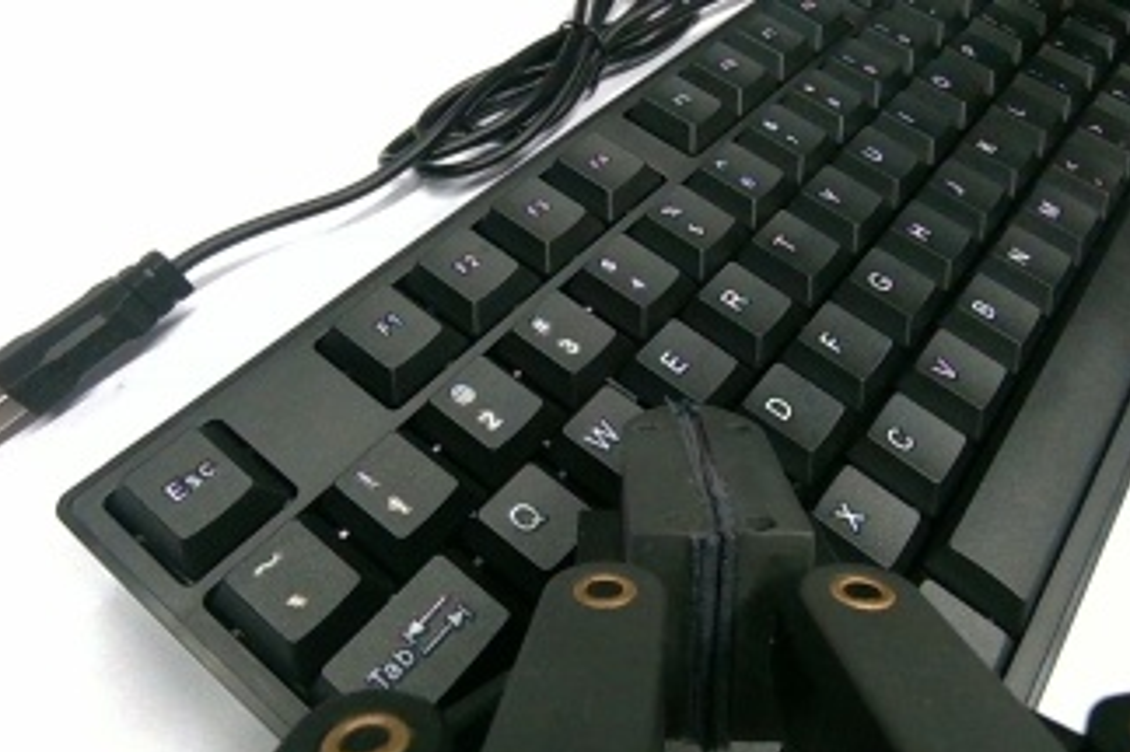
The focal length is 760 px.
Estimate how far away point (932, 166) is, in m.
0.173
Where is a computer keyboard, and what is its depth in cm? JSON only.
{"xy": [872, 236], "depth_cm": 15.8}
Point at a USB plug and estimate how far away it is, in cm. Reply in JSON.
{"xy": [54, 355], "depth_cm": 13.0}
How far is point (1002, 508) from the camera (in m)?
0.124
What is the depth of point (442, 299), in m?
0.133
